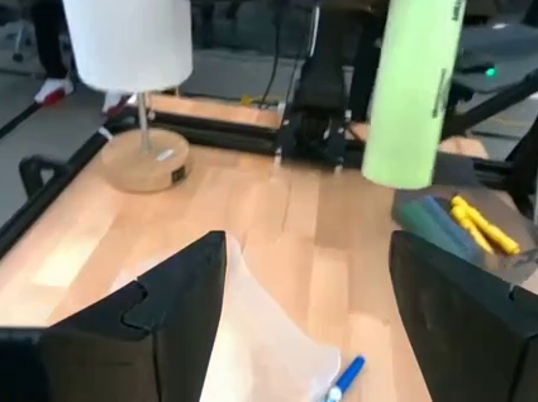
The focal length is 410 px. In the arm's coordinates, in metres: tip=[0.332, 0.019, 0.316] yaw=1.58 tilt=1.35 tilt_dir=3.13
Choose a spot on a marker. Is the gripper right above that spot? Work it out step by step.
Marker: pixel (343, 381)
Going straight down, the gripper lands: below the image
Gap right in the image ≈ 0.102 m
Gap up in the image ≈ 0.153 m
Image right, in the arm's axes = (cos(yaw), sin(yaw)) = (cos(1.58), sin(1.58)) = (-0.009, 1.000)
Image up, in the arm's axes = (-sin(yaw), cos(yaw)) = (-1.000, -0.009)
Move = gap right * image right + gap up * image up = 0.102 * (-0.009, 1.000) + 0.153 * (-1.000, -0.009) = (-0.154, 0.101) m
Goal = tip + move = (0.332, 0.019) + (-0.154, 0.101) = (0.178, 0.120) m
Distance to move = sqrt((-0.154)^2 + 0.101^2) = 0.184 m
Lined up (within 0.02 m)? 0.184 >= 0.02, so no
